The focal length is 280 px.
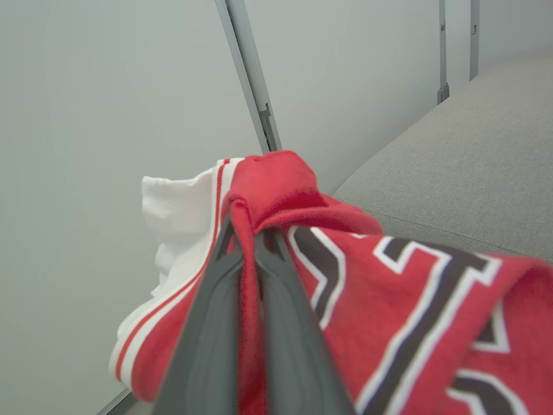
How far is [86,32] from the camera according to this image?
0.437 meters

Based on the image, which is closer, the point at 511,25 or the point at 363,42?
the point at 363,42

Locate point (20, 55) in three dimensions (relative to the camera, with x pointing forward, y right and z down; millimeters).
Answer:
(386, -397, -236)

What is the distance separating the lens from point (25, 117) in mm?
408

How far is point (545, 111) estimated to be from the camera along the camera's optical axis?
21.71 inches

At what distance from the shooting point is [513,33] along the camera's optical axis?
1116 millimetres

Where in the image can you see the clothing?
(409,300)

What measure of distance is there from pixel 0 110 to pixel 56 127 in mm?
76

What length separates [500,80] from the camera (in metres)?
0.772

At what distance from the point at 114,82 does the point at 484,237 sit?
64.5 cm

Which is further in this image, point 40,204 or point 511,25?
point 511,25

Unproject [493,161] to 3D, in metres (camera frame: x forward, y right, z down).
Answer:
(0.476, 0.363, -0.078)

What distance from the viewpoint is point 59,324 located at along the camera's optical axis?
20.06 inches

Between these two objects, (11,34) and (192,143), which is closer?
(11,34)

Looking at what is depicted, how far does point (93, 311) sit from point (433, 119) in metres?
0.888

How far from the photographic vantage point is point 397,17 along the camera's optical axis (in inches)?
40.67

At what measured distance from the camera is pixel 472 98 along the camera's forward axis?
72.2 centimetres

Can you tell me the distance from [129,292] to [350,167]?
826 mm
